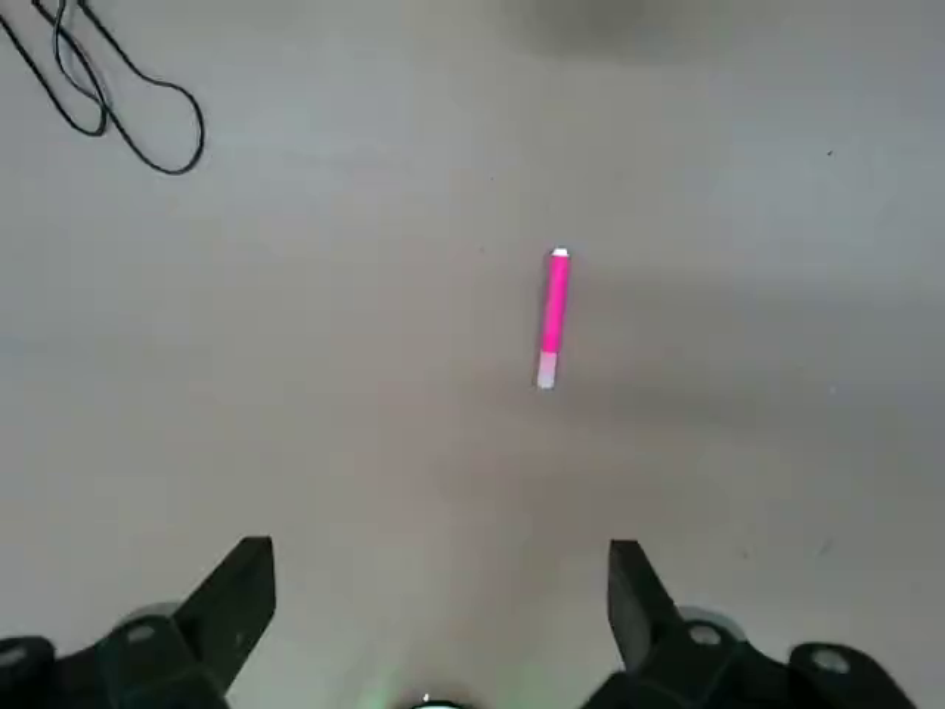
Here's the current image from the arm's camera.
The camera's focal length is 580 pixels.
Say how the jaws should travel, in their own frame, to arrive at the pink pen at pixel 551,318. Right: 73 mm, then up: 43 mm, then forward: 390 mm.
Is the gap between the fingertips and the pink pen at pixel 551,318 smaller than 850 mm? Yes.
